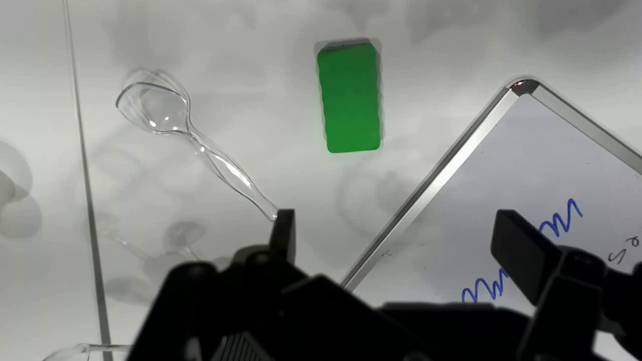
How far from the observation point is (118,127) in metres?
0.404

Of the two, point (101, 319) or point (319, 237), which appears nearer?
point (319, 237)

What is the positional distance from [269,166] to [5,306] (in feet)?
1.482

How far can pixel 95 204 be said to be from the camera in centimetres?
44.5

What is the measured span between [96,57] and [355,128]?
10.85 inches

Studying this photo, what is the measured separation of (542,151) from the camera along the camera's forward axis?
0.380m

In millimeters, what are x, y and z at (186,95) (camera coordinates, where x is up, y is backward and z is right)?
(91, -383, -143)

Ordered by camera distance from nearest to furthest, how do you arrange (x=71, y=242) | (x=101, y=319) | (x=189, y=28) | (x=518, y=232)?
1. (x=518, y=232)
2. (x=189, y=28)
3. (x=71, y=242)
4. (x=101, y=319)

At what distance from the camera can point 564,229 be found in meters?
0.412

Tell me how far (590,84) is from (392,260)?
271 mm

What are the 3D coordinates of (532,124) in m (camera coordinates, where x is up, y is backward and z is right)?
(0.058, -0.370, 0.210)

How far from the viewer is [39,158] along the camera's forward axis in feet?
1.395

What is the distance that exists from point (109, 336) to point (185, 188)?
28.5cm

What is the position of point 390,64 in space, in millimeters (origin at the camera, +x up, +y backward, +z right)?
(114, -359, 65)

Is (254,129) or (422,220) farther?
(422,220)

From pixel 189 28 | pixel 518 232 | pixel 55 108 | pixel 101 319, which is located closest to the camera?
pixel 518 232

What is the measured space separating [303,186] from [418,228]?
14.1cm

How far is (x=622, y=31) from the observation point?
333mm

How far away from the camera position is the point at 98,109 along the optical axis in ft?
1.306

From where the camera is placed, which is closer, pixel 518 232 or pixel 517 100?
pixel 518 232

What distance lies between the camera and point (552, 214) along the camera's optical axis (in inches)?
15.98

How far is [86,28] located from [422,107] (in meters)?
0.345

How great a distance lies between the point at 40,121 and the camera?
40.8 centimetres
